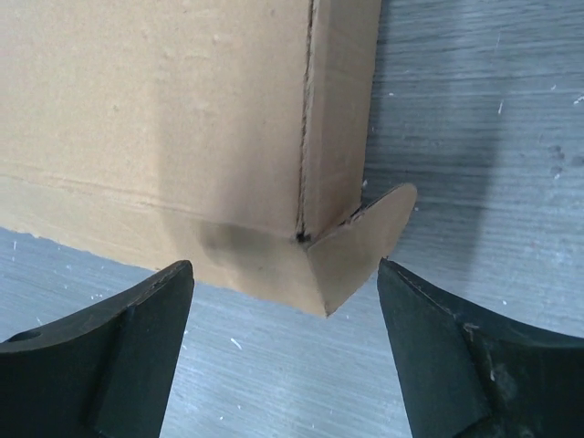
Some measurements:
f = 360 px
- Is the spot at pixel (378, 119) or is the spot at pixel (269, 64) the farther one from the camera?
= spot at pixel (378, 119)
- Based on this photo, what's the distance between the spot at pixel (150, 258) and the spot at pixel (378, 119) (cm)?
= 12.6
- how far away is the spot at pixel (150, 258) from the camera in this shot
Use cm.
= 17.5
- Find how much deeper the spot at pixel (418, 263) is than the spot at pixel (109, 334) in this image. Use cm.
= 8.7
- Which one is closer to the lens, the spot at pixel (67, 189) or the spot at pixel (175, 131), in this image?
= spot at pixel (175, 131)
